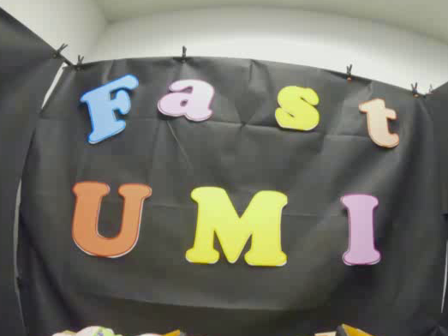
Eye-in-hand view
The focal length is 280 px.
<question>How far from the camera would you say the spot at pixel <119, 125> is? No need to be exact. Reply in plain English.</question>
<answer>That's 106 centimeters.</answer>
<question>Which one is farther, camera-wise: the spot at pixel <165, 42> or the spot at pixel <370, 82>? Reply in plain English.</question>
<answer>The spot at pixel <165, 42> is more distant.</answer>
<question>What is the true 3D distance from the spot at pixel <370, 82> to the spot at pixel <102, 63>? No need to be exact. Reply in plain English.</question>
<answer>My estimate is 127 centimeters.</answer>
<question>Tell me the distance from the viewpoint to the spot at pixel <186, 63>. No need to be exact. Reply in plain English.</question>
<answer>Close to 118 centimeters.</answer>
